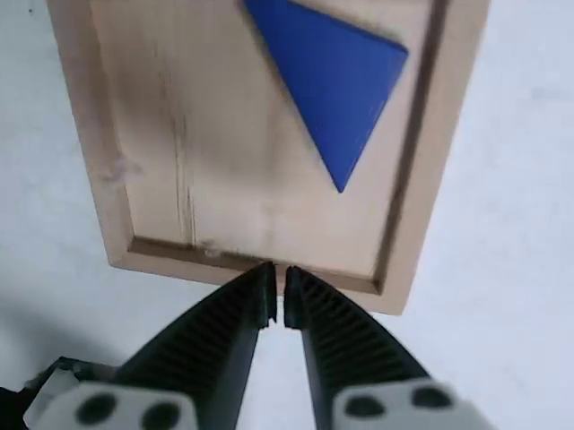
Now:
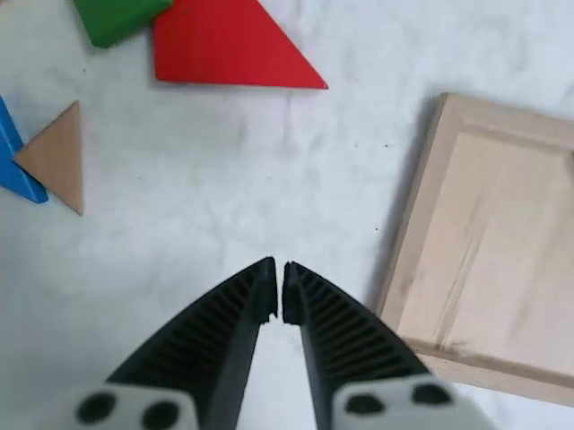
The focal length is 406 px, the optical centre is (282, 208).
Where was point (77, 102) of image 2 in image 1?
out of view
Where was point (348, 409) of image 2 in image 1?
on the gripper
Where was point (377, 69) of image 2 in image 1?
out of view
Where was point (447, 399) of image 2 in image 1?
on the gripper
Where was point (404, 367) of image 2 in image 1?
on the gripper
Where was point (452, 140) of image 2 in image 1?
out of view
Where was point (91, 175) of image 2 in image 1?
out of view
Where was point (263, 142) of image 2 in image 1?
out of view
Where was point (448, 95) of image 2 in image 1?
out of view
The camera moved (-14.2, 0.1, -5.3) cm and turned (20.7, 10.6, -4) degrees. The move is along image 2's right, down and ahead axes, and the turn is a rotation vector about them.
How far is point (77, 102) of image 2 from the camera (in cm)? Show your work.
Same point in image 1: out of view, so can't triangulate
Depth ≈ 18.1 cm
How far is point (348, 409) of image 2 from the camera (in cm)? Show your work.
Same point in image 1: it moves with the camera, so can't triangulate
Depth ≈ 7.3 cm
